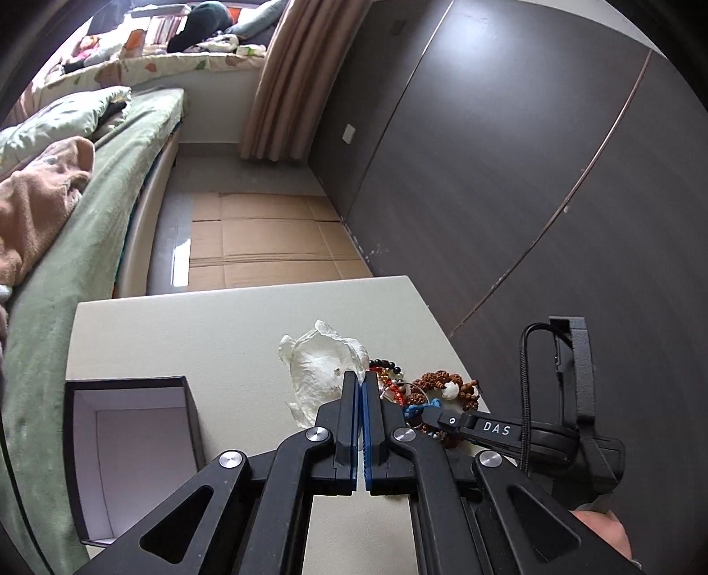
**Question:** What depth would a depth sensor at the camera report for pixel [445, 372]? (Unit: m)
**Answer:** 0.281

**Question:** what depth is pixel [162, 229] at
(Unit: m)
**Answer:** 0.870

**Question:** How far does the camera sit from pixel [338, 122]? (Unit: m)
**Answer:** 1.267

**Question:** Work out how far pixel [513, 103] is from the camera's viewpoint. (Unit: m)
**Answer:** 0.502

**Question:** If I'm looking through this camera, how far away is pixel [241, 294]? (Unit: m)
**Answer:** 0.281

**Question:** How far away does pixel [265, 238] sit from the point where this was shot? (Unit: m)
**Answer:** 1.029

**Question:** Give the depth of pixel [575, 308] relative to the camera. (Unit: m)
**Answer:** 0.441

